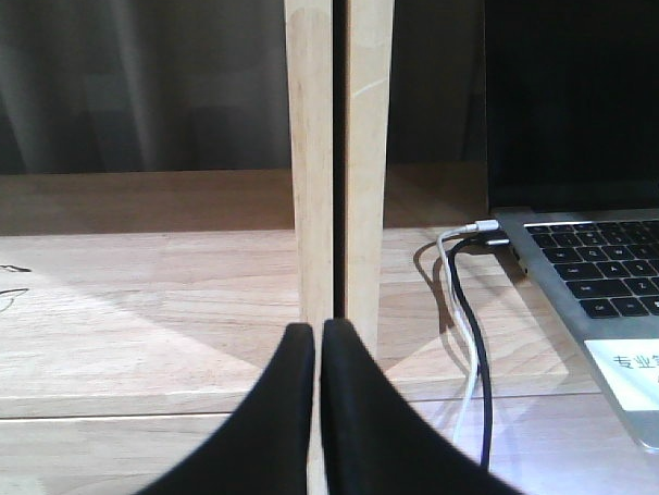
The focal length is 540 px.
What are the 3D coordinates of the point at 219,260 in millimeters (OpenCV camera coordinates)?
(-85, 10, 414)

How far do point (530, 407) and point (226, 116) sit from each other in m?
0.47

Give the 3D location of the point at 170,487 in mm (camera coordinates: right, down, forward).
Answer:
(-18, 27, 63)

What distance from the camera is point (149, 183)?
1.759 feet

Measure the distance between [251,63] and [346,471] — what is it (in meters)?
0.60

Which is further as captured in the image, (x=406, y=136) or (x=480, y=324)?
(x=406, y=136)

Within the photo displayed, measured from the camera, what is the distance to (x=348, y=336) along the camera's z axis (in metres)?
0.11

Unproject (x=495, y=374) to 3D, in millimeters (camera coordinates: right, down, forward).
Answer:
(96, 74, 319)

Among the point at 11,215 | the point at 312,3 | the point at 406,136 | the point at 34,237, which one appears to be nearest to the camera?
the point at 312,3

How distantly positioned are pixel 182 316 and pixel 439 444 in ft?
1.01

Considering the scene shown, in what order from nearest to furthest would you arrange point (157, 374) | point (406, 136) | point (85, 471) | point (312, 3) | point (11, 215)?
point (312, 3) < point (157, 374) < point (85, 471) < point (11, 215) < point (406, 136)

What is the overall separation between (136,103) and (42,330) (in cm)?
35.3

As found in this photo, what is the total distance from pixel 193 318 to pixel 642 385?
10.44 inches

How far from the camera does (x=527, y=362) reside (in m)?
0.33

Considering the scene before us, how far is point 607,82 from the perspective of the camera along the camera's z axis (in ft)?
1.45

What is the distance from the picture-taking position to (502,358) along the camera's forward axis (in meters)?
0.33

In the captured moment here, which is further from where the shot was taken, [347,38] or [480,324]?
[480,324]

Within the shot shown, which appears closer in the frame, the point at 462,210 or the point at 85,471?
the point at 85,471

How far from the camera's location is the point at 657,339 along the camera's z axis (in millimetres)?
322

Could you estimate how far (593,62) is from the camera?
1.434ft

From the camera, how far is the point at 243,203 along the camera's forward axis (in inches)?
19.35

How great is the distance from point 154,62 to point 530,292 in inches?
18.39

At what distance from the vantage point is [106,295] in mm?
379
